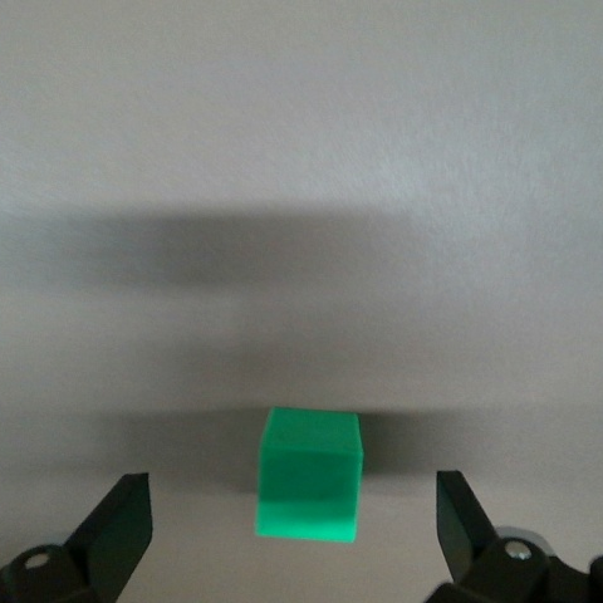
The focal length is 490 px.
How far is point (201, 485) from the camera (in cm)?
19.8
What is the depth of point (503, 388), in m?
0.189
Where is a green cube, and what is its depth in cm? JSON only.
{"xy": [309, 486], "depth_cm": 16.3}
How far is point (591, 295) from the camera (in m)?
0.182
